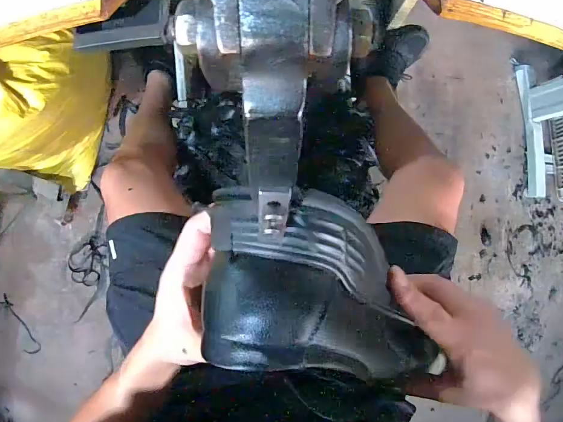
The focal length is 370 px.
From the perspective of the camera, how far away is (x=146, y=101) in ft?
2.43

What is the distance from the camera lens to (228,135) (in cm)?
71.8

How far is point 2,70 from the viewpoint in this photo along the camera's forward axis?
41.5 cm

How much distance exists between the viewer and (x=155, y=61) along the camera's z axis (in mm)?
755

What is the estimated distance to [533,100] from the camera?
3.581 feet

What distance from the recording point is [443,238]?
0.55m

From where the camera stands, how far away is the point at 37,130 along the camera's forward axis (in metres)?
0.58

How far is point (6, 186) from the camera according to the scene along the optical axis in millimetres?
932

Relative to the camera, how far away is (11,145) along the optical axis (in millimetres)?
536
